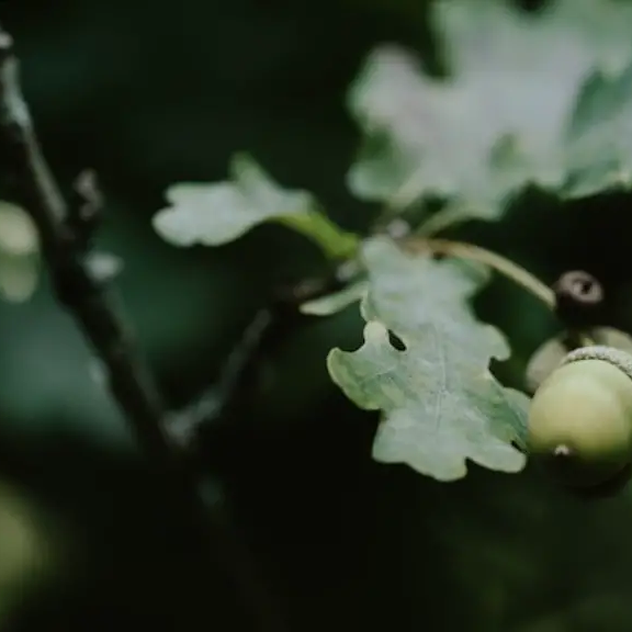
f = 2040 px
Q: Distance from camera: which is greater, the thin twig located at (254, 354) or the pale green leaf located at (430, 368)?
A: Of the thin twig located at (254, 354) and the pale green leaf located at (430, 368), the one farther from the camera is the thin twig.
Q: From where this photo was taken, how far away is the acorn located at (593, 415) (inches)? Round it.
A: The acorn located at (593, 415) sits 9in from the camera.
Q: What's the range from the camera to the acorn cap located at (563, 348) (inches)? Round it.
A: From the lens, the acorn cap located at (563, 348) is about 11in away.
